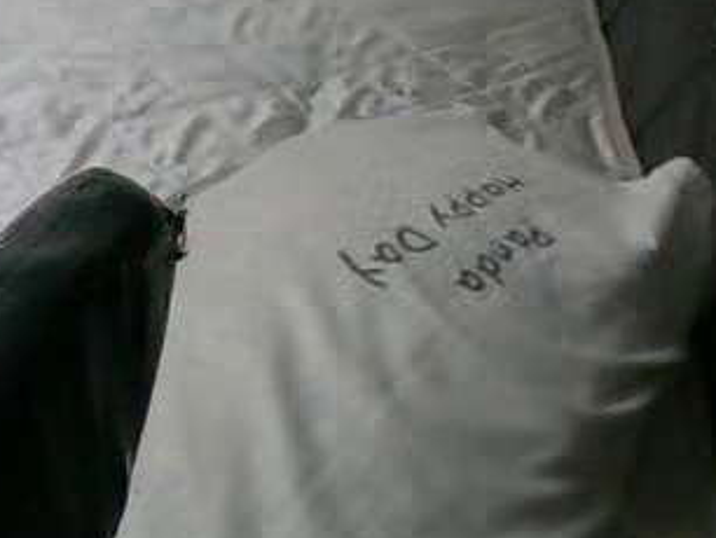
For this image, determine the depth of the pillow @ (415,426). Answer in cm. Roughly is fine.

40 cm

Please compare point (108,3) and point (349,515) and say which is nearer to the camera.

point (349,515)

What depth would a depth sensor at the camera report for point (637,438)? Answer in cm. Roughly is fine.

49 cm

In this image, which is closer: point (494,342) or point (195,461)?

point (195,461)

Report the depth value at point (670,307). Answer in cm. Roughly is fine.

54 cm

Depth to point (258,361), please. Answer in cm. Roughly is fine.

41 cm

